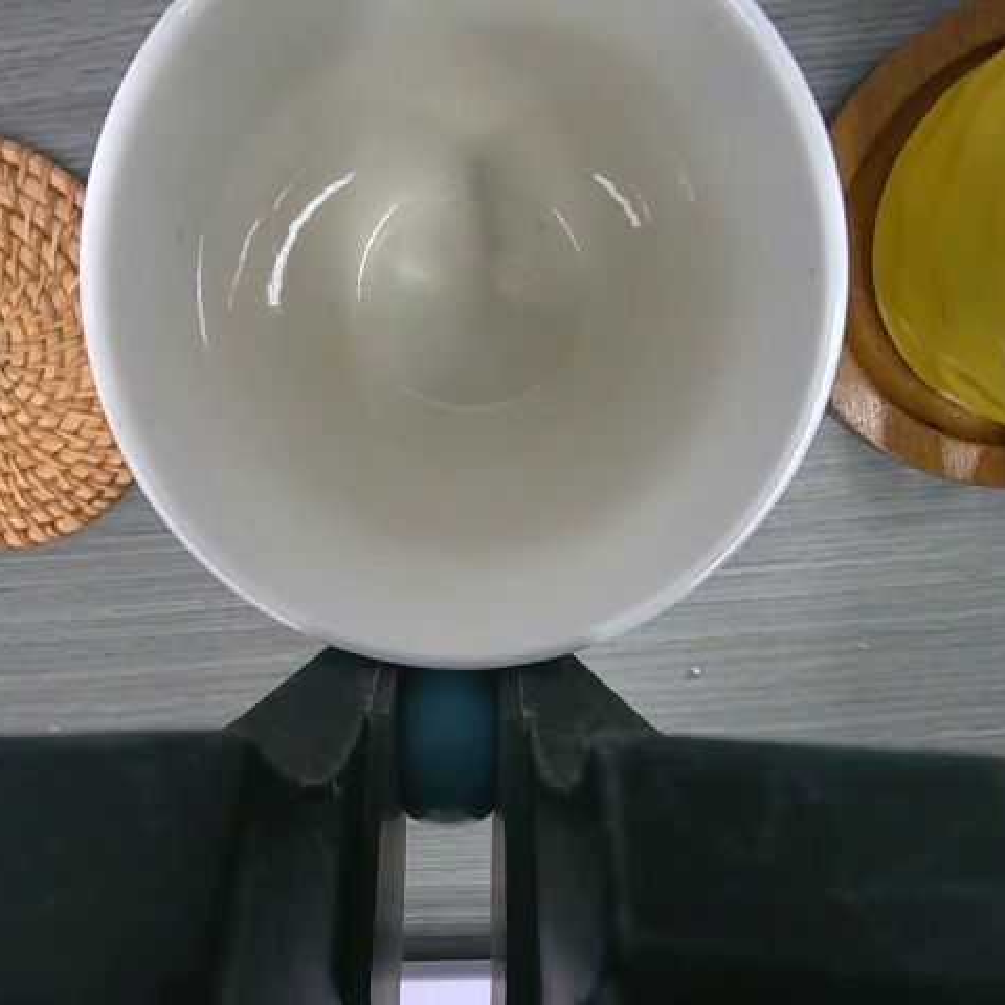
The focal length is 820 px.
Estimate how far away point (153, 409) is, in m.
0.09
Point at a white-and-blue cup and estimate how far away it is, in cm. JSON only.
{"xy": [459, 317], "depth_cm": 15.8}
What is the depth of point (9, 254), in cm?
20.3
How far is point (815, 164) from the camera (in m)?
0.09
